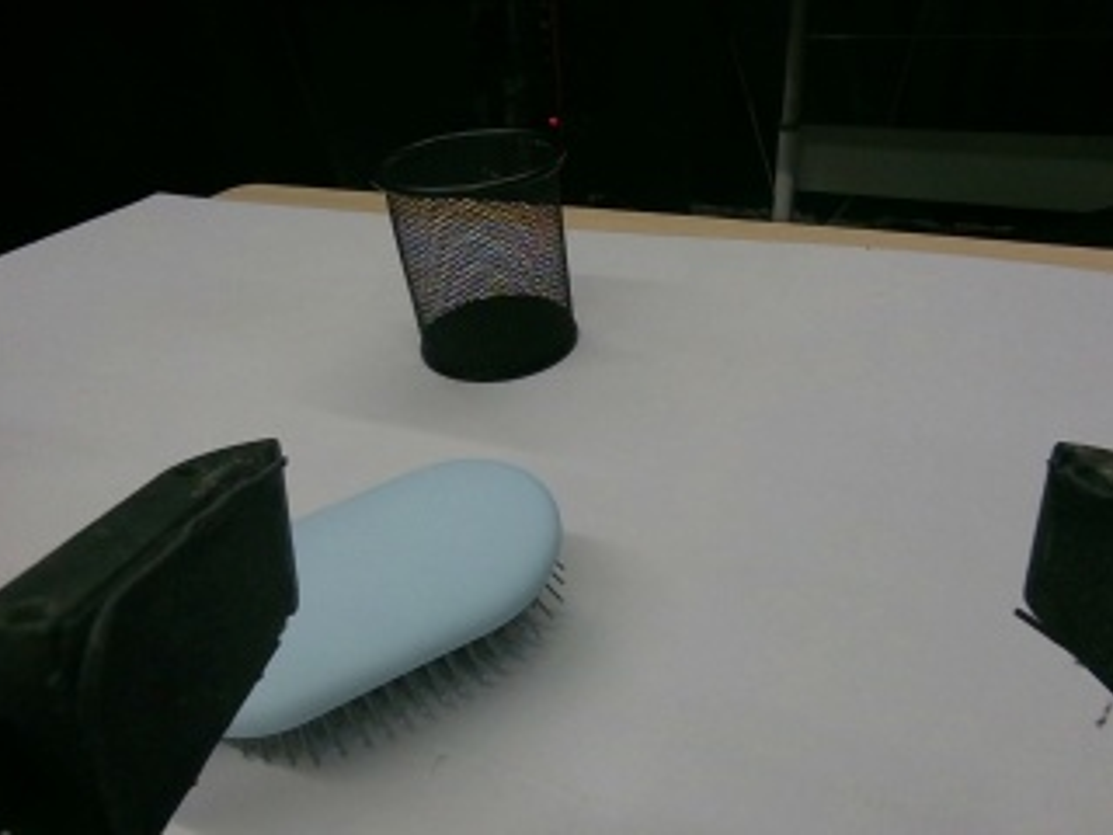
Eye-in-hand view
Distance to the camera of the brush at (x=426, y=558), compared with the cup at (x=474, y=311): closer.
The answer for where the brush at (x=426, y=558) is vertically in the image relative to the cup at (x=474, y=311) is down.
